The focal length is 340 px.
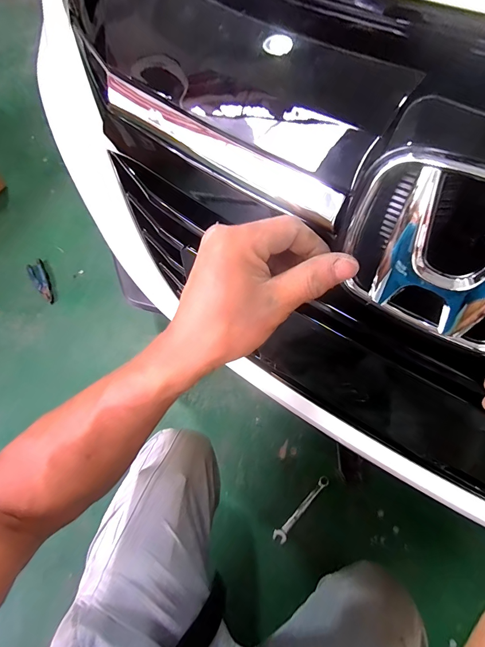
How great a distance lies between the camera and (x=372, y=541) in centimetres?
76.4

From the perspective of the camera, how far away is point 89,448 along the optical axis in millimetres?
260

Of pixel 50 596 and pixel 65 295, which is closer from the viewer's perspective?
pixel 50 596

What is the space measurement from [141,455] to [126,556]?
0.550ft

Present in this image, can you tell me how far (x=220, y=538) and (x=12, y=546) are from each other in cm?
58.1

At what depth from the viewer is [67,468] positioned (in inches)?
10.43

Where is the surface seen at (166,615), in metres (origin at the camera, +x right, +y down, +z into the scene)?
(-0.096, 0.368, 0.435)

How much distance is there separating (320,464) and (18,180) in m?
1.579

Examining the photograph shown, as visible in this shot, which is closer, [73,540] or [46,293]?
[73,540]

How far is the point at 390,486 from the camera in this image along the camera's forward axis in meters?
0.797

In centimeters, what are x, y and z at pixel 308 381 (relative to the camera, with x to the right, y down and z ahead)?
(14.4, 12.5, 75.0)

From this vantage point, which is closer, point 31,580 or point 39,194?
point 31,580

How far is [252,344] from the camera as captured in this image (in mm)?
226

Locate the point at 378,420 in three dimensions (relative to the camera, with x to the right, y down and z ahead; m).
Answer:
(0.275, 0.197, 0.698)

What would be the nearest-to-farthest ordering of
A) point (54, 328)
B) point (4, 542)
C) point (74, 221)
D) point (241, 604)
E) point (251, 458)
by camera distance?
point (4, 542)
point (241, 604)
point (251, 458)
point (54, 328)
point (74, 221)

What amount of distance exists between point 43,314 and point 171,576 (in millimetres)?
932

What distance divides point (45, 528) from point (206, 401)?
656 mm

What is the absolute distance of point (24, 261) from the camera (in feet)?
3.973

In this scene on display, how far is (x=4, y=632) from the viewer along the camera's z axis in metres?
0.660

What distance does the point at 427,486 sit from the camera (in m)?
0.366

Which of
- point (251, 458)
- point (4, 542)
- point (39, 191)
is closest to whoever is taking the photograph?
point (4, 542)

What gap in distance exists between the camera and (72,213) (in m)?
1.330

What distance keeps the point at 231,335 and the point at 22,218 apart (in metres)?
1.513
